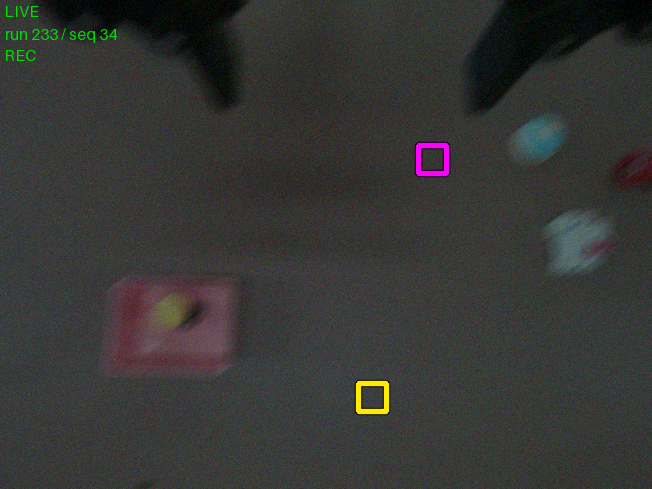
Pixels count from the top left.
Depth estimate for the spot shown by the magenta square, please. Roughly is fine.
~60 centimeters
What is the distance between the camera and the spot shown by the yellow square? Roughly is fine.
~53 centimeters
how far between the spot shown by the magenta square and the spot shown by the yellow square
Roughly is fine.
~36 centimeters
